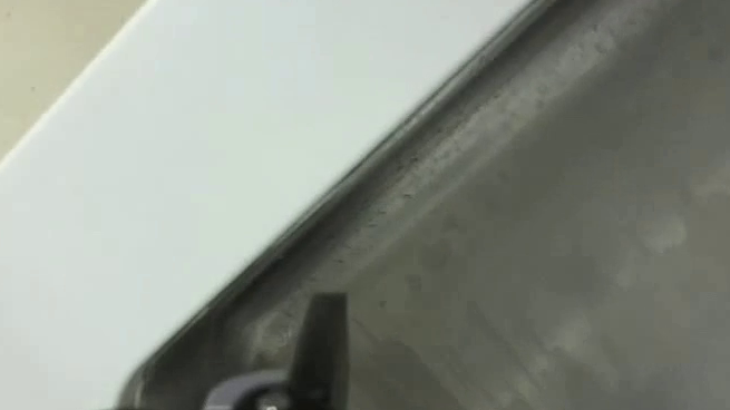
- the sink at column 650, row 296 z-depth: 45.2 cm
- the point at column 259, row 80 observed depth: 31.6 cm
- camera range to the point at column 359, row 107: 31.1 cm
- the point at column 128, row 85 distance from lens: 32.8 cm
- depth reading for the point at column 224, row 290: 34.1 cm
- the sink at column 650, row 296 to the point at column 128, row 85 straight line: 29.9 cm
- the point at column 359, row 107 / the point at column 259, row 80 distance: 4.0 cm
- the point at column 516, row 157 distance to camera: 44.7 cm
